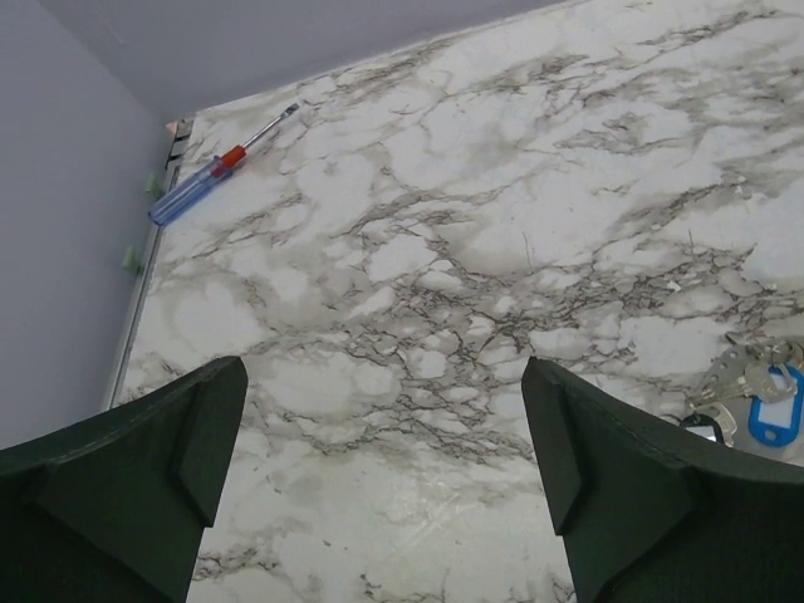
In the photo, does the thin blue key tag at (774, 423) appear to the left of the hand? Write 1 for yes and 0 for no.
0

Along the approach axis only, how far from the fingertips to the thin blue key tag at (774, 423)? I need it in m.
0.043

